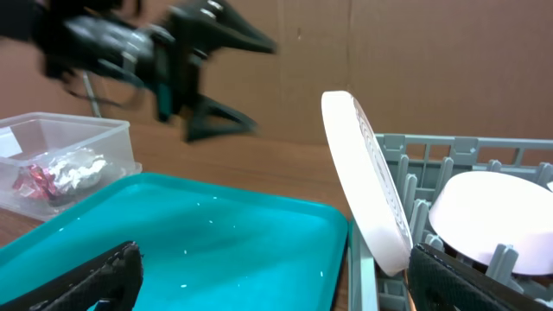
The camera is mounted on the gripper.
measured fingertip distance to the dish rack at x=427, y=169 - 0.392 m
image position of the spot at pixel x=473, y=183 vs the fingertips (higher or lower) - higher
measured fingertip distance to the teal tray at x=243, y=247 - 0.280 m
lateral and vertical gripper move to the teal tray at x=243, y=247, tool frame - left 0.041 m; down 0.186 m
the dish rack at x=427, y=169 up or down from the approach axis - down
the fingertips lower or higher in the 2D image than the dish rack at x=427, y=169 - lower
